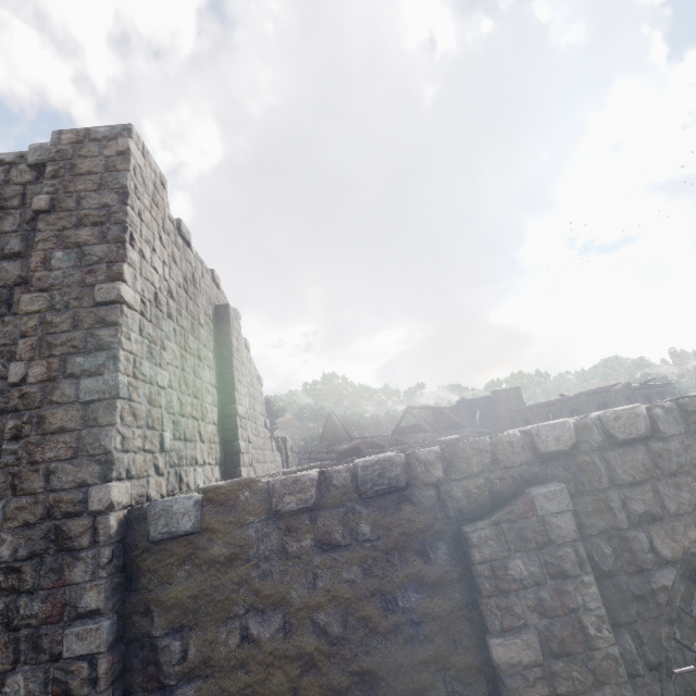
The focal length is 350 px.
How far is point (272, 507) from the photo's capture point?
4.27 meters

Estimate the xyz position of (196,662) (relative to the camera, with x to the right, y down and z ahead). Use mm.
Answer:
(-1666, 3458, 3822)

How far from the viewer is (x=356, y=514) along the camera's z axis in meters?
4.34

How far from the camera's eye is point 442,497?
14.5 ft

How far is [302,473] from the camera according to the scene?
14.5ft

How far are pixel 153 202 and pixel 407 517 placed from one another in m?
6.59

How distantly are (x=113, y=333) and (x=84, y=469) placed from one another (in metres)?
1.72

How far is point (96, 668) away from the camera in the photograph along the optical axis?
3533 millimetres

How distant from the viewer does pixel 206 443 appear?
25.9ft

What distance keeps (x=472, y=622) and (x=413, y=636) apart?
697mm

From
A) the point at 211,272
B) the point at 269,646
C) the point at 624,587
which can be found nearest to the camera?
the point at 269,646

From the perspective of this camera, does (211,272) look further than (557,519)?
Yes

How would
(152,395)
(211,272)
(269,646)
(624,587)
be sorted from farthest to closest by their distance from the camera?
(211,272)
(152,395)
(624,587)
(269,646)

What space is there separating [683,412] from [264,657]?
6.21 metres

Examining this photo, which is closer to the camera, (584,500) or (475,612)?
(475,612)

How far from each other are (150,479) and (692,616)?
23.9ft

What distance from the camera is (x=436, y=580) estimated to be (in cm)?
413

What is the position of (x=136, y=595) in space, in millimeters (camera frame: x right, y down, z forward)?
(-2430, 2842, 3998)

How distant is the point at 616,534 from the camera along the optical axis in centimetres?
434

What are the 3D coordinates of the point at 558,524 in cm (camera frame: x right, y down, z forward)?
(246, 206, 406)

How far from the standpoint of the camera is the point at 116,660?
3715mm

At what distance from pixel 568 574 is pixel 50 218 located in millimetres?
8329

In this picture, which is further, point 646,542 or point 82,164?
point 82,164
